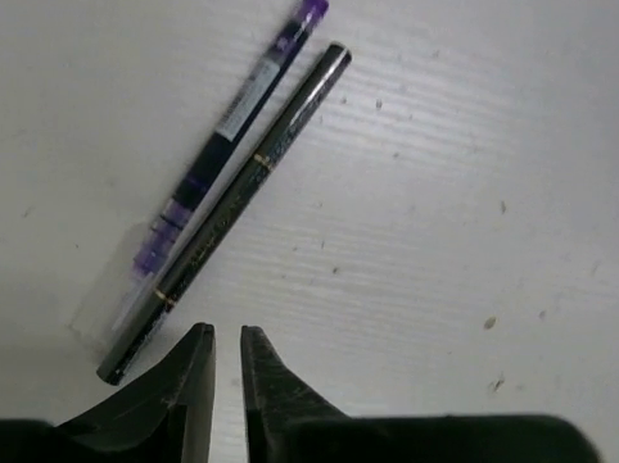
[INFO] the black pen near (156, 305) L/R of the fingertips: left
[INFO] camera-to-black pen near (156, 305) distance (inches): 6.9
